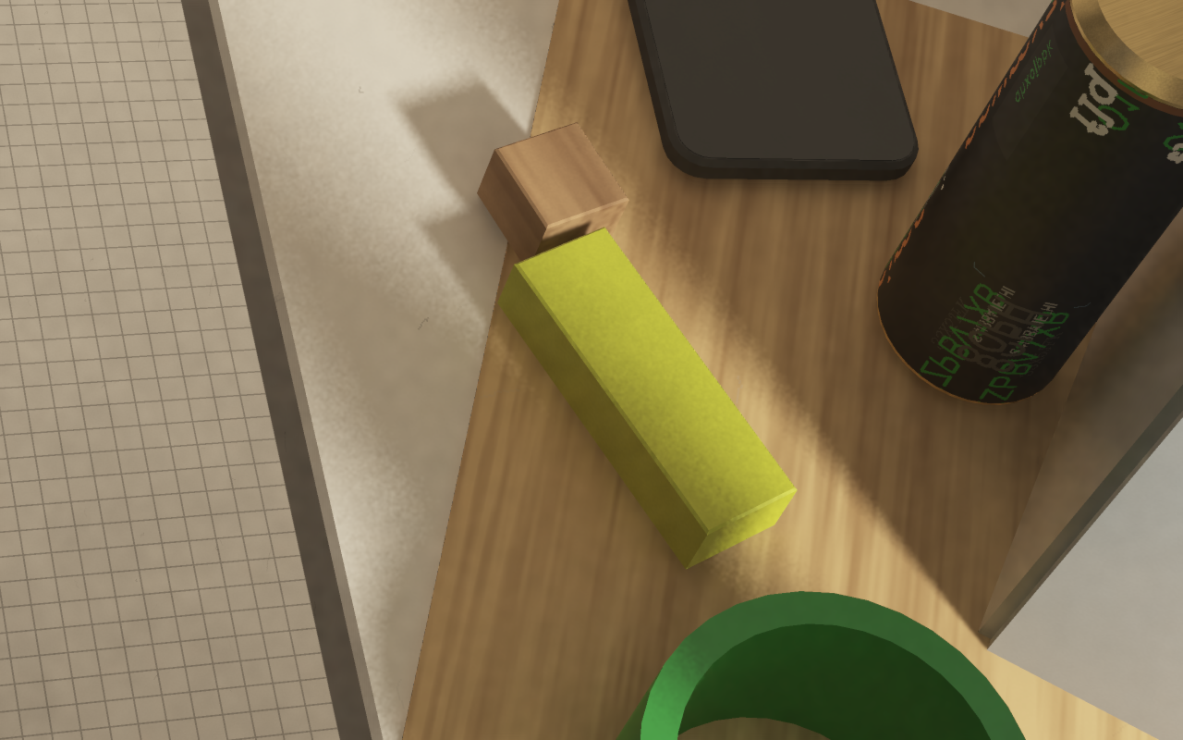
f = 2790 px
**Question:** What's the distance from my viewpoint to the spot at pixel [704, 124]? Tell me briefly.
**Answer:** About 74.5 cm from the camera.

**Question:** What is the depth value of the spot at pixel [653, 21]? Tell me briefly.
**Answer:** About 76.0 cm.

**Question:** What distance separates the block at pixel [550, 191] from the camera? Tell me briefly.
**Answer:** Close to 70.2 cm.

**Question:** Which one is less deep in the scene, the spot at pixel [1118, 295] or the spot at pixel [691, 701]? Answer in a sentence.
**Answer:** The spot at pixel [691, 701] is in front.

